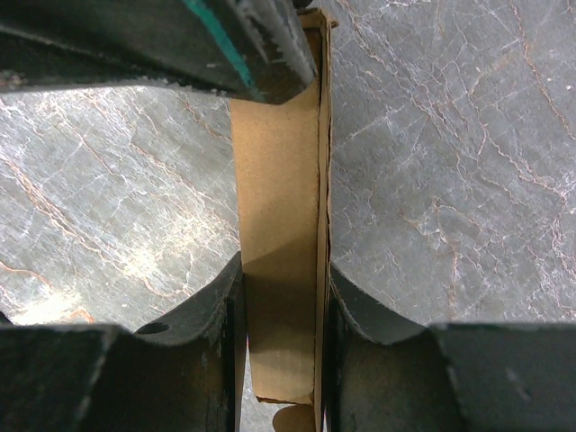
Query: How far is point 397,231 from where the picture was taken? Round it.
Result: Roughly 21 centimetres
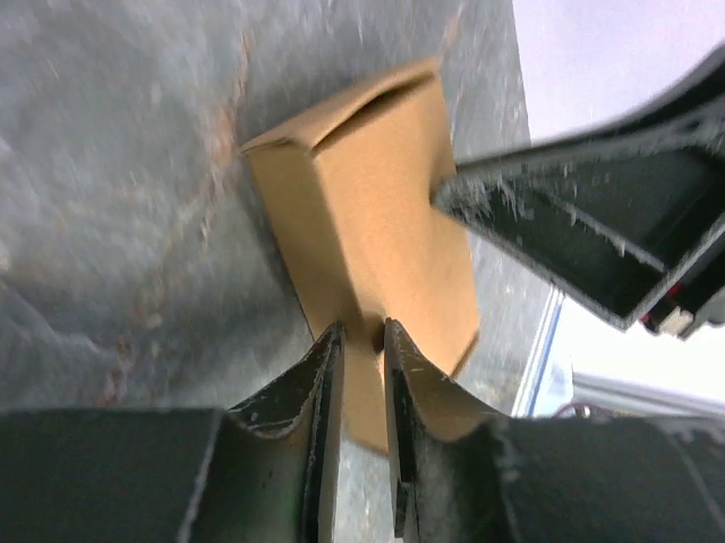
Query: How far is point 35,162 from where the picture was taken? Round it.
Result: Roughly 9 centimetres
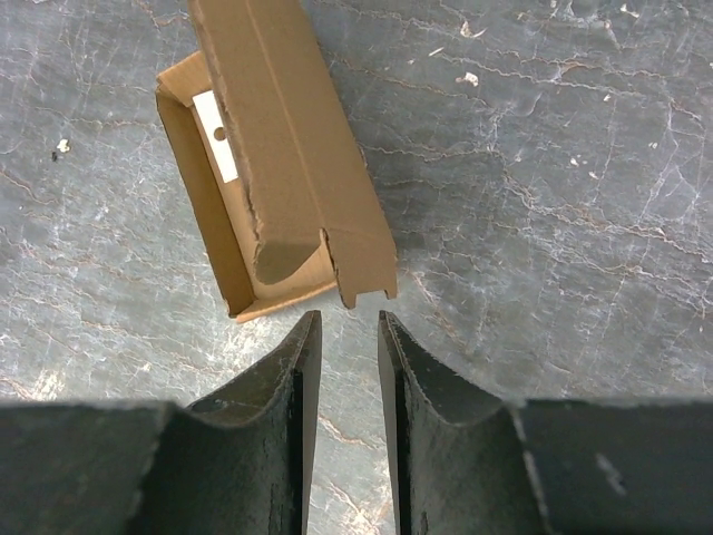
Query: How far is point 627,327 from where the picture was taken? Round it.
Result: Roughly 20 centimetres
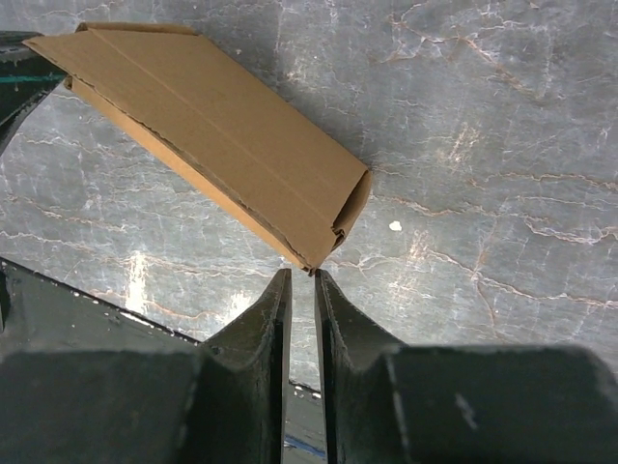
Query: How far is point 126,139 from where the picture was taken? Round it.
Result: Roughly 25 centimetres
